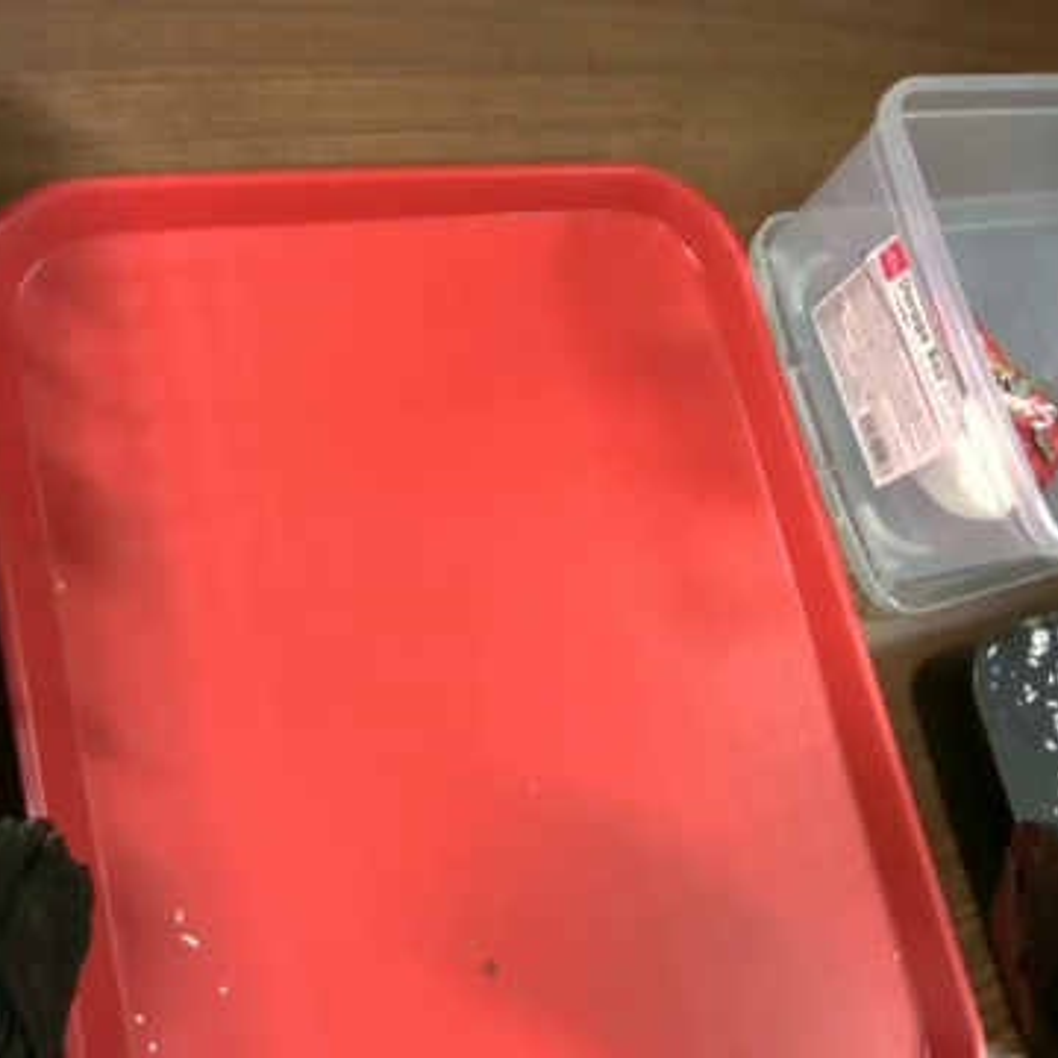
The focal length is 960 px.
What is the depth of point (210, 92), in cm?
36.4
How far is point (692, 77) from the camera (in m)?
0.45
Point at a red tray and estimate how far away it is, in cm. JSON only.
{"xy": [439, 656], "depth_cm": 33.6}
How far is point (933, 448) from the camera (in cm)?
34.9
